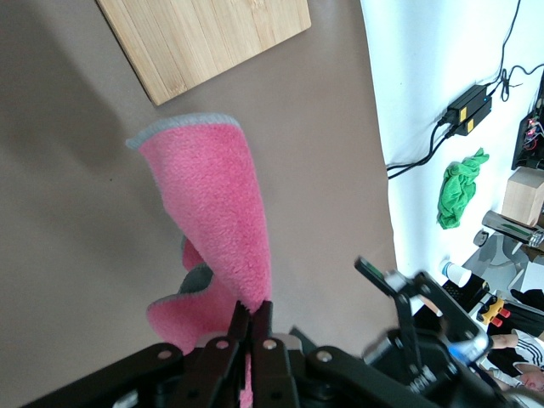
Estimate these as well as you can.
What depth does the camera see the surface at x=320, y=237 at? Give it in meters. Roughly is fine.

0.68 m

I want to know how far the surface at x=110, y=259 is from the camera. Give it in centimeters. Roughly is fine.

43 cm

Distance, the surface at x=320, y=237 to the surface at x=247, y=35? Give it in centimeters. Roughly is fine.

41 cm

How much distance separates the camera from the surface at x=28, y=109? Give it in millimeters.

321 mm

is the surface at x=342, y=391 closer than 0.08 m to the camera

nope

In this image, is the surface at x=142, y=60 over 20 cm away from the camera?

yep

